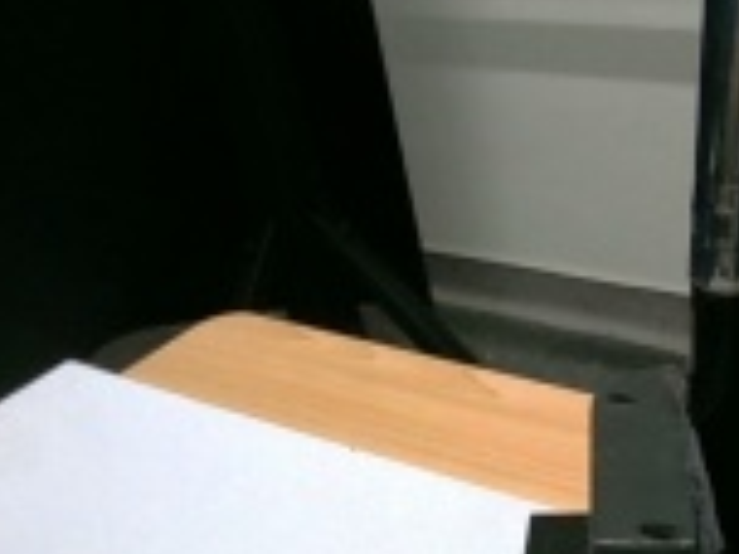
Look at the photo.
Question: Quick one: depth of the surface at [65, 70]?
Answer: It's roughly 136.3 cm from the lens.

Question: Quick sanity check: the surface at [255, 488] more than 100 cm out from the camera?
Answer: no

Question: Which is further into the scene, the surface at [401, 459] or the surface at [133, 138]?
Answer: the surface at [133, 138]

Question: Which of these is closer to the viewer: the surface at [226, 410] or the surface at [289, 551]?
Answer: The nearer one is the surface at [289, 551].

